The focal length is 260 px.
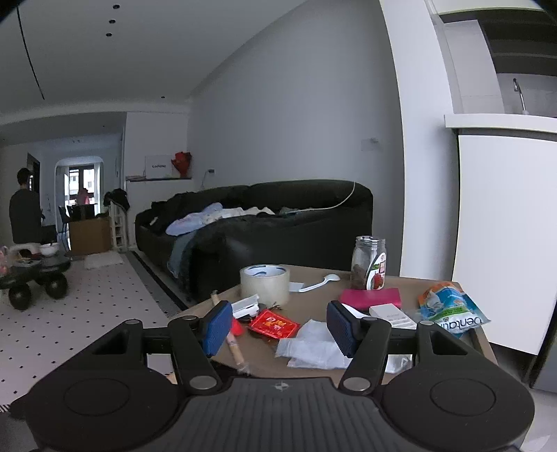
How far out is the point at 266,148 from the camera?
2377mm

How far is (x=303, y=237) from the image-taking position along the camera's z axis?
1122 mm

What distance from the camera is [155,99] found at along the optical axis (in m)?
3.43

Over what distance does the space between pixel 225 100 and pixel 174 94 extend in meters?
1.34

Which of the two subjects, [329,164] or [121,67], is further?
[121,67]

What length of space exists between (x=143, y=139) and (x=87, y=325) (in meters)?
3.52

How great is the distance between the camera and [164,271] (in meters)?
1.95

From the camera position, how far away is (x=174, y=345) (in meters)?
0.07

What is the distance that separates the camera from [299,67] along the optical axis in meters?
1.86

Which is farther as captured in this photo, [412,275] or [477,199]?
[412,275]

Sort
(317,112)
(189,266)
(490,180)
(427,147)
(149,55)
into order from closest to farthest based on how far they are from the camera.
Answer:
(490,180), (427,147), (189,266), (317,112), (149,55)

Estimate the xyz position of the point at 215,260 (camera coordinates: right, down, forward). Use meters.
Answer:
(-0.257, 0.057, 1.019)

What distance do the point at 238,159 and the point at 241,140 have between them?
209 mm

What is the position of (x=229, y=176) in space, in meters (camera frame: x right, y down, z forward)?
(-0.593, -0.830, 2.967)

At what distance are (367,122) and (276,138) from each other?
953 mm

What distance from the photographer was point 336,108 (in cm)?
169.6

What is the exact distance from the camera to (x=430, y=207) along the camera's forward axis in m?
0.92

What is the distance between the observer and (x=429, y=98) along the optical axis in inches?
32.21

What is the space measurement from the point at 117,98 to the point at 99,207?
1.97 m

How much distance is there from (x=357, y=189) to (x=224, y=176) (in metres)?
2.06

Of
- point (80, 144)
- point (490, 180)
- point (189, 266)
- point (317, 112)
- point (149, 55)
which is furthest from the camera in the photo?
point (80, 144)

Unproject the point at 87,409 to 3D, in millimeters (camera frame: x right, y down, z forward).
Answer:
(-39, 33, 34)
